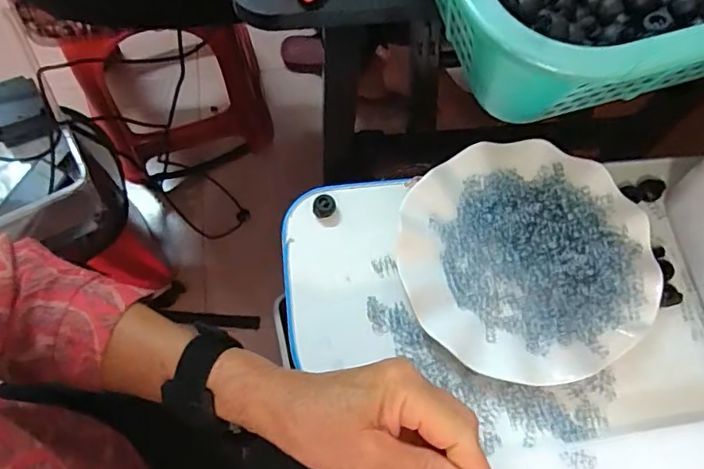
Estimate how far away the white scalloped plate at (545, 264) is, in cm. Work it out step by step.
Edge pixels: (398, 274), (663, 274)
Real size ≈ 19.8 cm
Apparent size = 663 − 398 = 265 px
Focal length ≈ 530 px
Depth = focal length × real size / apparent size = 530 × 19.8 / 265 = 39.6 cm
